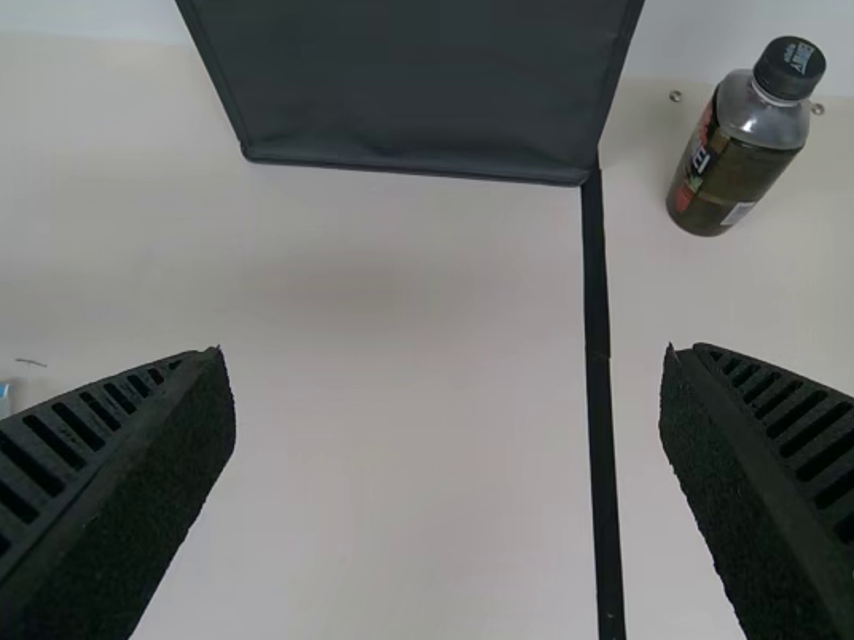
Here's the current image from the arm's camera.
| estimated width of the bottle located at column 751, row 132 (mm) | 68 |
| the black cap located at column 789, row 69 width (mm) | 39 |
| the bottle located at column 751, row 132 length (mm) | 164 |
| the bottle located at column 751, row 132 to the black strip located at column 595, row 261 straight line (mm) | 149 |
